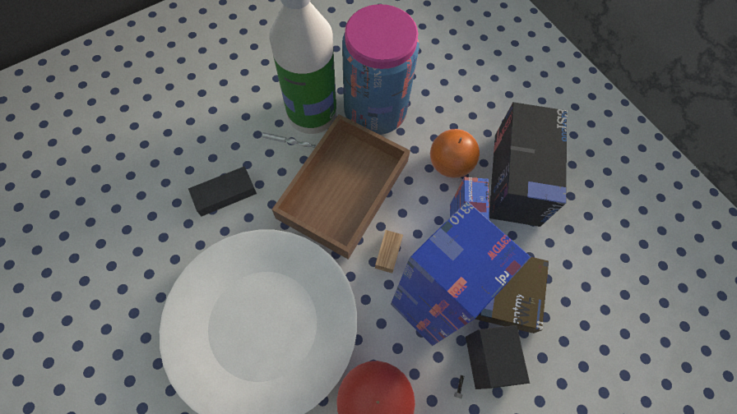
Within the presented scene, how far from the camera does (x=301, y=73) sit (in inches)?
20.47

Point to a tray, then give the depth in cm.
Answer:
[341,186], 60.9 cm

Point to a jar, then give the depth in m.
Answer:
[378,66], 0.510 m

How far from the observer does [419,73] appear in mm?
682

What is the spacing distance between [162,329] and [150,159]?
0.749 ft

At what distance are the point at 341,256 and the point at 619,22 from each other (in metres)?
0.56

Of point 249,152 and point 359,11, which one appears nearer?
point 359,11

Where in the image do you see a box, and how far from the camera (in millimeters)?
(529,165), 542 millimeters

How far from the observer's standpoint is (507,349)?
18.97 inches

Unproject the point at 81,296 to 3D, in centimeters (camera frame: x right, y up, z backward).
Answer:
(-33.2, -10.3, -55.0)

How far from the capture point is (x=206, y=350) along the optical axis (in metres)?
0.53

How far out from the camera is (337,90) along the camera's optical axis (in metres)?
0.67

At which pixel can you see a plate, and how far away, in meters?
(258, 326), 0.539 meters

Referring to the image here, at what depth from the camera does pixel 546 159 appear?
54.5 centimetres

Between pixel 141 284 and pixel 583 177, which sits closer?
pixel 141 284

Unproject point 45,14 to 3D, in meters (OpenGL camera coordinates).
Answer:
(-0.437, 0.261, -0.643)

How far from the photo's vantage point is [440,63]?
69.0 cm

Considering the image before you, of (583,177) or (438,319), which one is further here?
(583,177)

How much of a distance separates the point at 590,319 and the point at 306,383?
0.34 meters

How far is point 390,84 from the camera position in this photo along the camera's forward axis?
535 millimetres

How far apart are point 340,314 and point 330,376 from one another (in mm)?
67
